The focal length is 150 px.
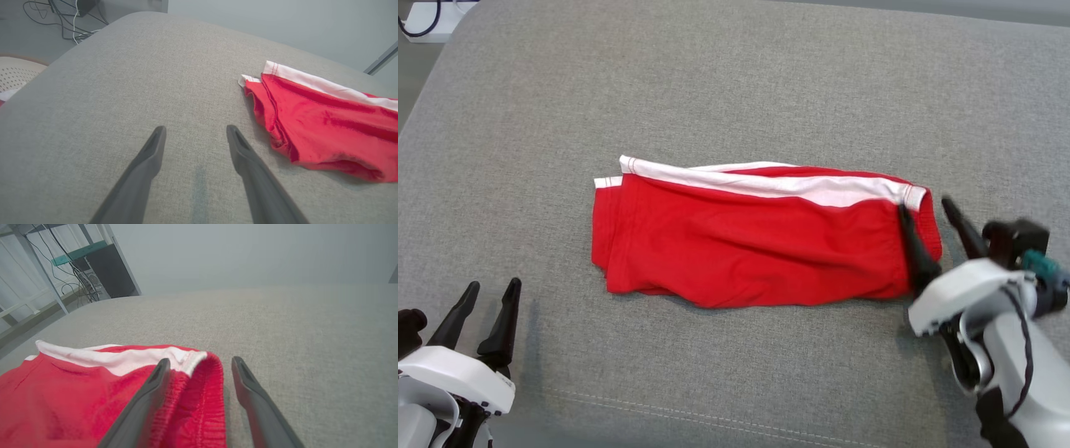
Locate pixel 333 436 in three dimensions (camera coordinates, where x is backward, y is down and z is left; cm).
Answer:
(-9.3, 5.6, -8.5)

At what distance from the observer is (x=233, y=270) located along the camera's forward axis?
0.566m

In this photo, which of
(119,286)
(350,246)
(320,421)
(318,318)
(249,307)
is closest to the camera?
(320,421)

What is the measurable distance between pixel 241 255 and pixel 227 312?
408mm

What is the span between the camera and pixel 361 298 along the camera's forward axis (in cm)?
18.4

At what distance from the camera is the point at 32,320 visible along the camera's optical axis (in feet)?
4.620

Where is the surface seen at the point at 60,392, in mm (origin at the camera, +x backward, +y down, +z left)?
(-148, 44, 138)

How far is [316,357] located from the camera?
0.443ft

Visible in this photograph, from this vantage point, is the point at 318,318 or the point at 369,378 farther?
the point at 318,318

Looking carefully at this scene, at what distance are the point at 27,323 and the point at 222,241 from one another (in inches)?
75.22

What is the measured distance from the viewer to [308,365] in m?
0.131

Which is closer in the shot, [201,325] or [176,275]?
[201,325]

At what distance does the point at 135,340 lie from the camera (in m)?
0.236

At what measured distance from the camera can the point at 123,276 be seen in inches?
53.34

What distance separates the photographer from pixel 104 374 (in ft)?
0.513

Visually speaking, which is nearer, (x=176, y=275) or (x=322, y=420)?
(x=322, y=420)

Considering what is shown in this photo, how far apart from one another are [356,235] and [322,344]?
49.4cm

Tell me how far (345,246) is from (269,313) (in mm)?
455

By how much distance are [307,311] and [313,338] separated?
5.5cm

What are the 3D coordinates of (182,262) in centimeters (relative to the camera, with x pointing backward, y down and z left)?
(-61.2, -34.7, 6.9)

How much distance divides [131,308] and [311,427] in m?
0.376

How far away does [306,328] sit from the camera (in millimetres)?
165

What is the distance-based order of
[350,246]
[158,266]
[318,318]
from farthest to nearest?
[158,266], [350,246], [318,318]
